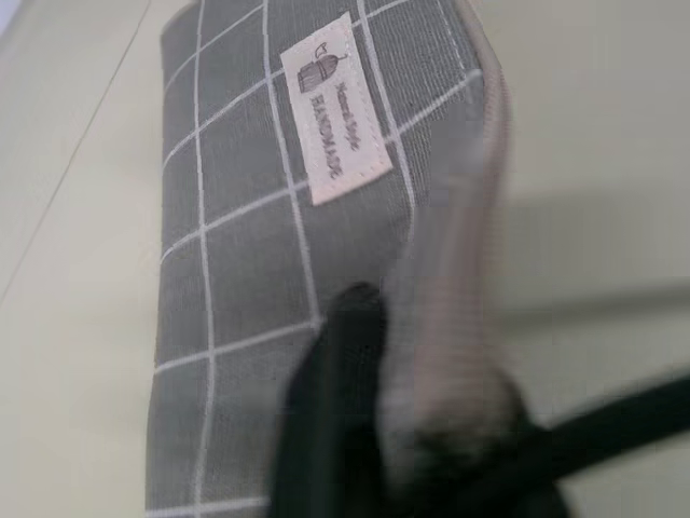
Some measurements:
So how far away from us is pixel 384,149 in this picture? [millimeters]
The distance between the lens and pixel 384,149 is 108 mm.

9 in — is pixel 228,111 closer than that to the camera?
yes

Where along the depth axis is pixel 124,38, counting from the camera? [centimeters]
The camera is separated from pixel 124,38 by 29 cm.

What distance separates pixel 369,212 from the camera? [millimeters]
Pixel 369,212 has a depth from the camera of 106 mm.

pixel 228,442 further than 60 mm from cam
yes

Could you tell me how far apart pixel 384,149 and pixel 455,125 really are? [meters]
A string stretched from pixel 384,149 to pixel 455,125 would measure 0.02 m.

